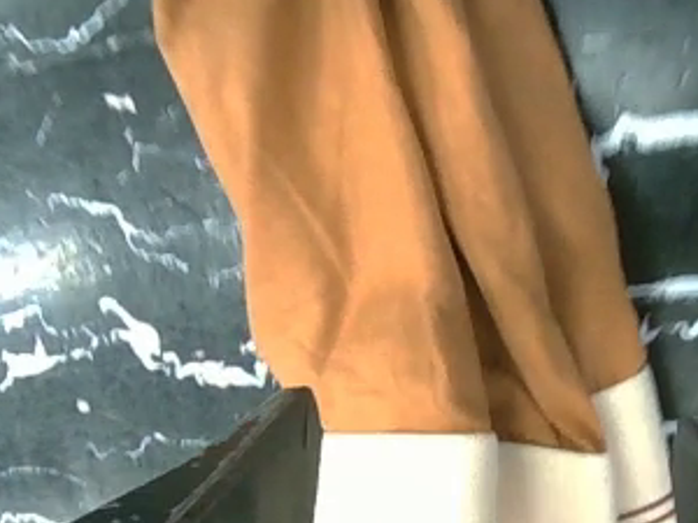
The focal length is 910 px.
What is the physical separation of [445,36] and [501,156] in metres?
0.025

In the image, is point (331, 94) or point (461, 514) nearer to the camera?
point (461, 514)

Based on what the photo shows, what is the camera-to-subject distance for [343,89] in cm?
19.6

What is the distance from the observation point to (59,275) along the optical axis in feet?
0.862

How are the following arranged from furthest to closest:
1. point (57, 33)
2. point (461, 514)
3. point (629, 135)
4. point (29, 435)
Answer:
point (29, 435)
point (57, 33)
point (629, 135)
point (461, 514)

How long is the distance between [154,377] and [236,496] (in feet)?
0.510

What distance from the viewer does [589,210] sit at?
0.187 metres

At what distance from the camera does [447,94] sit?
177 mm

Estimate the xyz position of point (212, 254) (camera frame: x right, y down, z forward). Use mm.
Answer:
(-34, -1, 243)

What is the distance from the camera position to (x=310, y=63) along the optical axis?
20.0 centimetres

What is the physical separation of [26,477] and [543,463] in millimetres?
168

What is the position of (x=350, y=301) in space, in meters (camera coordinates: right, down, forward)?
(0.001, 0.009, 0.198)

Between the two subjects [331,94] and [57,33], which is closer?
[331,94]

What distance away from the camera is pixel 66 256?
0.857ft

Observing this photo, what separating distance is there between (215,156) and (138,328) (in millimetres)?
65

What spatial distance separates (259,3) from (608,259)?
9.1 cm

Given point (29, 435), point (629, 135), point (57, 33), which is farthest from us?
point (29, 435)

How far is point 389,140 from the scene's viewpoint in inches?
7.27

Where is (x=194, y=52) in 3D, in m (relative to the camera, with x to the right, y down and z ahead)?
(-0.033, -0.046, 0.211)

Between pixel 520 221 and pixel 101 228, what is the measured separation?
0.125m

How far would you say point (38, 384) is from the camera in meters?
0.274

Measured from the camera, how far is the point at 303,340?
0.670 ft

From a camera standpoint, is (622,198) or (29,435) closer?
(622,198)
